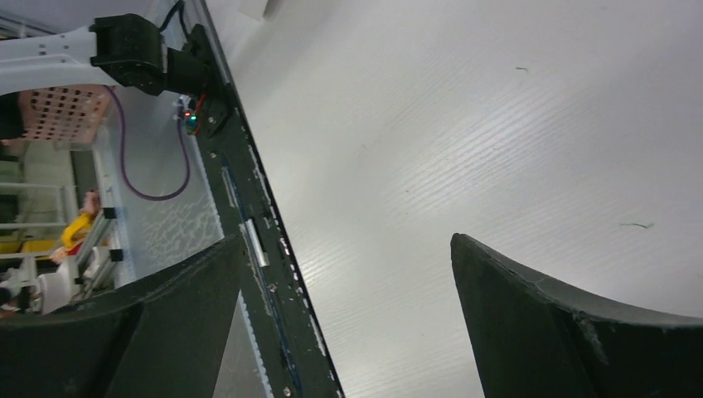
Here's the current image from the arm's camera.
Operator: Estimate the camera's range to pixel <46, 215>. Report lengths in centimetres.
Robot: 392.4 cm.
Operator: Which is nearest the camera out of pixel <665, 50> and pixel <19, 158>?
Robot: Pixel <665, 50>.
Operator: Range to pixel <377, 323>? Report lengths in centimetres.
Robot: 35.4 cm.
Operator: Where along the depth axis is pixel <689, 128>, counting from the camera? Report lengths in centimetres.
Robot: 21.4 cm.
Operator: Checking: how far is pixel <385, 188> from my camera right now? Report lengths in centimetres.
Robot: 35.2 cm.
